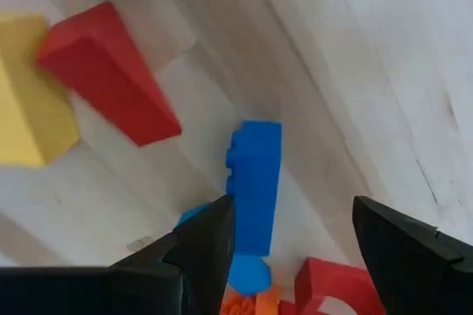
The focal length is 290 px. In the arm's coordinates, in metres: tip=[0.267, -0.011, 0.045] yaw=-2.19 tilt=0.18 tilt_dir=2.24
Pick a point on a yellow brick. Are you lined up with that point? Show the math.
Yellow brick: pixel (31, 127)
Where the gripper would land: (294, 144)
Offset right in the image ≈ -0.116 m
Offset up in the image ≈ 0.020 m
Image right, in the arm's axes = (cos(yaw), sin(yaw)) = (cos(-2.19), sin(-2.19)) = (-0.580, -0.814)
Image up, in the arm's axes = (-sin(yaw), cos(yaw)) = (0.814, -0.580)
Move = offset right × image right + offset up × image up = -0.116 × (-0.580, -0.814) + 0.020 × (0.814, -0.580) = (0.084, 0.083) m
Target = tip + move = (0.267, -0.011) + (0.084, 0.083) = (0.351, 0.072) m
Length of the move = √(0.084² + 0.083²) = 0.118 m
Lined up (within 0.02 m)? 0.118 ≥ 0.02, so no
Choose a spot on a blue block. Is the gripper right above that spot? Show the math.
Blue block: pixel (253, 157)
Where the gripper would land: (294, 144)
Offset right in the image ≈ -0.019 m
Offset up in the image ≈ 0.009 m (measured in the arm's xy plane; from this camera angle, the point appears below the landing spot)
Image right, in the arm's axes = (cos(yaw), sin(yaw)) = (cos(-2.19), sin(-2.19)) = (-0.580, -0.814)
Image up, in the arm's axes = (-sin(yaw), cos(yaw)) = (0.814, -0.580)
Move = offset right × image right + offset up × image up = -0.019 × (-0.580, -0.814) + 0.009 × (0.814, -0.580) = (0.018, 0.010) m
Target = tip + move = (0.267, -0.011) + (0.018, 0.010) = (0.285, -0.001) m
Length of the move = √(0.018² + 0.010²) = 0.021 m
Lined up (within 0.02 m)? 0.021 ≥ 0.02, so no
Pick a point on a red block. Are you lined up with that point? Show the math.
Red block: pixel (89, 53)
Where the gripper would land: (294, 144)
Offset right in the image ≈ -0.086 m
Offset up in the image ≈ 0.049 m
Image right, in the arm's axes = (cos(yaw), sin(yaw)) = (cos(-2.19), sin(-2.19)) = (-0.580, -0.814)
Image up, in the arm's axes = (-sin(yaw), cos(yaw)) = (0.814, -0.580)
Move = offset right × image right + offset up × image up = -0.086 × (-0.580, -0.814) + 0.049 × (0.814, -0.580) = (0.090, 0.042) m
Target = tip + move = (0.267, -0.011) + (0.090, 0.042) = (0.357, 0.031) m
Length of the move = √(0.090² + 0.042²) = 0.099 m
Lined up (within 0.02 m)? 0.099 ≥ 0.02, so no
